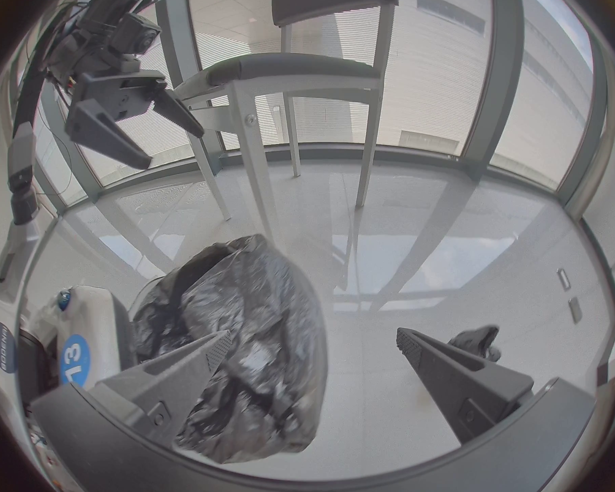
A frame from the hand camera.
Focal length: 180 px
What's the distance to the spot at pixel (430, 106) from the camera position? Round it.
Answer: 0.63 m
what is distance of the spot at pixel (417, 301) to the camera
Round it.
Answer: 0.39 m
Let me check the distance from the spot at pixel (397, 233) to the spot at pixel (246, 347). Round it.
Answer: 0.55 m
